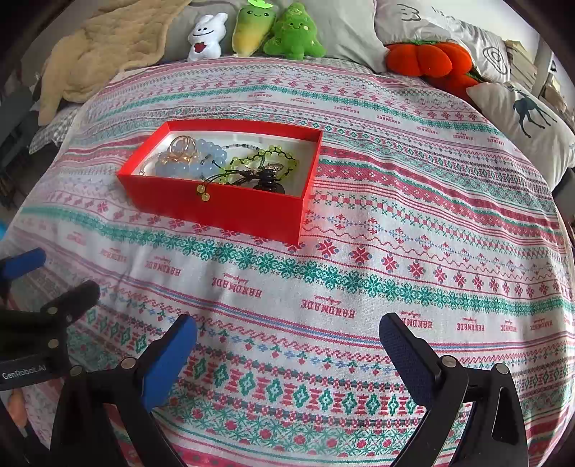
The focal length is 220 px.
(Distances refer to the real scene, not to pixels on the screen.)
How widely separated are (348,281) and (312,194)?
0.315 ft

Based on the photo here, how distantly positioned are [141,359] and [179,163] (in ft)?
0.557

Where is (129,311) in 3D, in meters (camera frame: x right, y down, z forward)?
(-0.136, 0.050, 0.150)

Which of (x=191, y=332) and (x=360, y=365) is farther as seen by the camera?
(x=360, y=365)

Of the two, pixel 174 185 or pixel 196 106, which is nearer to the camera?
pixel 174 185

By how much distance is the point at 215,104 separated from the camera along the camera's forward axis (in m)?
0.284

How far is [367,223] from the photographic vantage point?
192 mm

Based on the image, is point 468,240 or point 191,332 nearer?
point 191,332

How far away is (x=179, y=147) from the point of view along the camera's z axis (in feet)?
0.572

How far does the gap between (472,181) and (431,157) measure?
0.077 m

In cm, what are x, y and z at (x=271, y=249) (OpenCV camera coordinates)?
(-1.4, -0.3, 18.3)

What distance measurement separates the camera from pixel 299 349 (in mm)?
146

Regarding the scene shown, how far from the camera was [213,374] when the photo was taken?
0.424 feet

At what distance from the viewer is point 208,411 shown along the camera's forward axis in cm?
11.0

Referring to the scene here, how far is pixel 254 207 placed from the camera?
15.6cm

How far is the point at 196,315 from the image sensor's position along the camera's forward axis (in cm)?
15.5

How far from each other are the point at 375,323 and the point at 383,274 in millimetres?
42

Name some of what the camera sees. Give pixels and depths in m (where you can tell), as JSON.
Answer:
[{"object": "deer pillow", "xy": [524, 119]}, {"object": "red box", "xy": [219, 208], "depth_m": 0.167}, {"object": "bedspread", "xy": [395, 234], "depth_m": 0.193}, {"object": "yellow-green bead string", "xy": [266, 154]}, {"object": "pale blue bead bracelet", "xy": [196, 165]}, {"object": "orange pumpkin cushion", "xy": [427, 59]}]
